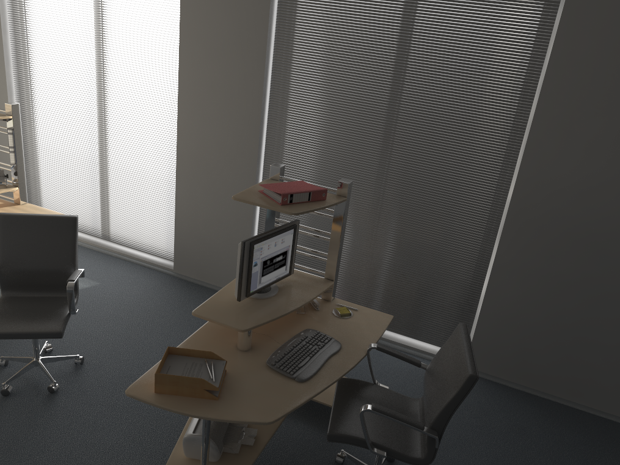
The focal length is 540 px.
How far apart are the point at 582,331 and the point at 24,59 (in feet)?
17.9

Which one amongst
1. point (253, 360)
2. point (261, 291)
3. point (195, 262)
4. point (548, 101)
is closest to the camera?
point (253, 360)

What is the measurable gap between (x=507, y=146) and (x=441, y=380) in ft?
5.98

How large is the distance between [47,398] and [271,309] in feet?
5.39

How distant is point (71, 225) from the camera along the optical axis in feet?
12.0

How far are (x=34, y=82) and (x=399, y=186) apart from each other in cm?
370

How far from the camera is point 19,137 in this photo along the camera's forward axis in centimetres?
434

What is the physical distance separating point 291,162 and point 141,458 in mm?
2439

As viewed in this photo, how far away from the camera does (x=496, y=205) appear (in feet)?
12.9

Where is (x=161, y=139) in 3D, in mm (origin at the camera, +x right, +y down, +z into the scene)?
(-1338, -842, 4879)

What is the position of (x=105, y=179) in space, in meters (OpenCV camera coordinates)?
(-2.00, -0.52, 5.31)

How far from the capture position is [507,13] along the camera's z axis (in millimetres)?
3520

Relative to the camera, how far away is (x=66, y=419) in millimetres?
3363

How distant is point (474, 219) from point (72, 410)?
305cm

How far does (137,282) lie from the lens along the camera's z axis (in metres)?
5.02

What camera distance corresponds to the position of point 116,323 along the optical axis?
4378mm

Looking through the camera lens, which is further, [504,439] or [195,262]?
[195,262]

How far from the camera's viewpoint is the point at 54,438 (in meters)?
3.21

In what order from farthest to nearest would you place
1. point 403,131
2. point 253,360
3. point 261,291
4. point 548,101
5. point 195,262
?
point 195,262
point 403,131
point 548,101
point 261,291
point 253,360

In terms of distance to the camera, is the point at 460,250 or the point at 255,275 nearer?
the point at 255,275

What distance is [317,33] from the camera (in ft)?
13.3

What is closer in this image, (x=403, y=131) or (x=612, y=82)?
(x=612, y=82)

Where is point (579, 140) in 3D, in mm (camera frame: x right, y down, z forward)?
(1755, -596, 3522)
